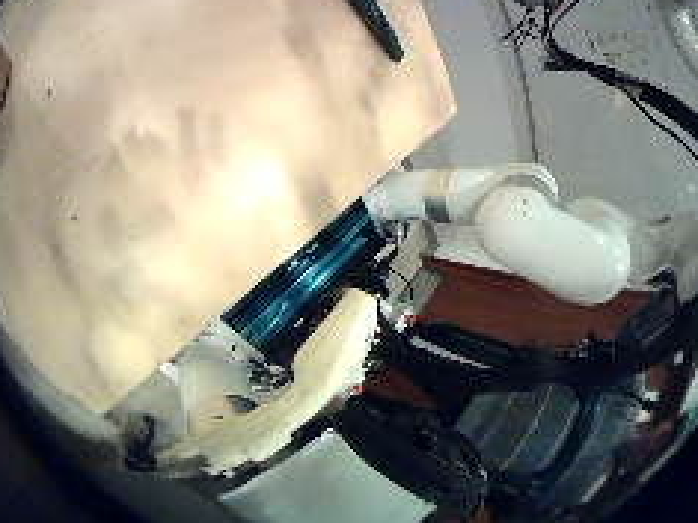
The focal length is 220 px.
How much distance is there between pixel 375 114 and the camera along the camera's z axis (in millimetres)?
361

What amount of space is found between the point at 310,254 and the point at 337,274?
8.0 cm

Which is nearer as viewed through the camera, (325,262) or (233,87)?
(233,87)

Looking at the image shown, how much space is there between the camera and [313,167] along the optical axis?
322 millimetres

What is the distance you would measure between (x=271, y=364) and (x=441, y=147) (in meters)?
1.407

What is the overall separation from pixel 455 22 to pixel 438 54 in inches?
21.74

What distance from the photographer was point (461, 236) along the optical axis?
1.720 meters

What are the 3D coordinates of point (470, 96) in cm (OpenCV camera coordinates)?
(64.7, -80.9, 84.2)

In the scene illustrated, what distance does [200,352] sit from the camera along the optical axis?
1.021 feet

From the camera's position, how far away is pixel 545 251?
9.25 inches

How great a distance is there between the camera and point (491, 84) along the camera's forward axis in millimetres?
724

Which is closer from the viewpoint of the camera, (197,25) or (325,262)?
(197,25)

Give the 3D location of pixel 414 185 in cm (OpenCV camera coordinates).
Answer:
(13.2, -14.6, 42.2)

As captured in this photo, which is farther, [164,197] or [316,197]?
[316,197]

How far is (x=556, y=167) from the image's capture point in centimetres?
83.6

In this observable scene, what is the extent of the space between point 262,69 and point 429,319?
6.040 feet

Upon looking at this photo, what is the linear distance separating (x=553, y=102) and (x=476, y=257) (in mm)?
1190

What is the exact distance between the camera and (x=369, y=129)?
1.193 feet

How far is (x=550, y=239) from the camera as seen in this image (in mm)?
228

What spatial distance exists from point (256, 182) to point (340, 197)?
14.1 cm

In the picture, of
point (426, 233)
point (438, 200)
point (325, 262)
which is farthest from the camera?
point (426, 233)

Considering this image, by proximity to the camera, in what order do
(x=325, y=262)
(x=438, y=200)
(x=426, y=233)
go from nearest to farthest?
(x=438, y=200) → (x=325, y=262) → (x=426, y=233)

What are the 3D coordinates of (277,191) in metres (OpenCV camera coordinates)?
(-0.102, -0.093, 0.301)
